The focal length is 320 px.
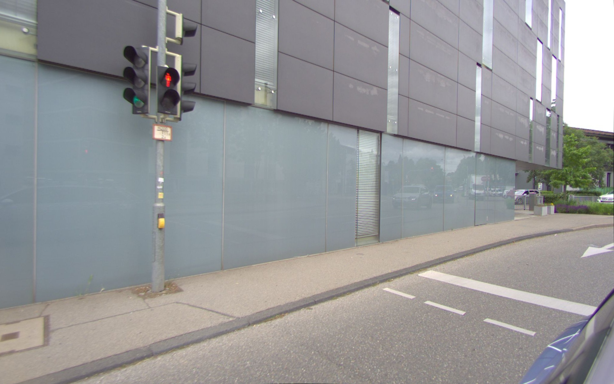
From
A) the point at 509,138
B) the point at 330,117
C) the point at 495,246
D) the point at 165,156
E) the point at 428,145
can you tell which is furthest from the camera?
the point at 509,138

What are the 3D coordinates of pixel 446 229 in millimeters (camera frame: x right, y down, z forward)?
(4822, 1317, 10640)

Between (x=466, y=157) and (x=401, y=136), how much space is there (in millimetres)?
4112

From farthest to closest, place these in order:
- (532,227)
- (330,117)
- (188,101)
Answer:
(532,227) → (330,117) → (188,101)

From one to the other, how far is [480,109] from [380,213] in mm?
6904

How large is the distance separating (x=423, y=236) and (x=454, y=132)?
12.7 ft

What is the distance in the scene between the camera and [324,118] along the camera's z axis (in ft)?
22.9

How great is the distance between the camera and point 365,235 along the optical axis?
8040mm

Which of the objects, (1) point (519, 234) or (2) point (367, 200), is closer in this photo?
(2) point (367, 200)

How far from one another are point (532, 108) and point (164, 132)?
18344 millimetres

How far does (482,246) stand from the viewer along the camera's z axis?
7681 millimetres

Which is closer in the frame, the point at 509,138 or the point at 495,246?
the point at 495,246

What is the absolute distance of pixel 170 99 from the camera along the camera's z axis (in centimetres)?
428

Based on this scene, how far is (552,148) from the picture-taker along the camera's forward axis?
1854 cm

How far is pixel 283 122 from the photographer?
630 cm

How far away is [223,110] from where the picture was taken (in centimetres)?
549

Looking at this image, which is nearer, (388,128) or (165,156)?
(165,156)

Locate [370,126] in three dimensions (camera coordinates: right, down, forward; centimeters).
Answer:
(168, -148, 788)

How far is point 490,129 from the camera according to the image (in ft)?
41.5

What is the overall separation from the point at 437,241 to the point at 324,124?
4263 mm

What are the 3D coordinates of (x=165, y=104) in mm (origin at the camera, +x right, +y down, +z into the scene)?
(-1797, -1054, 4160)

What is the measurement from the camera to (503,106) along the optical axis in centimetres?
1349

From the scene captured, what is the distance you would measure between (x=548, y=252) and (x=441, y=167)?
3.96 m
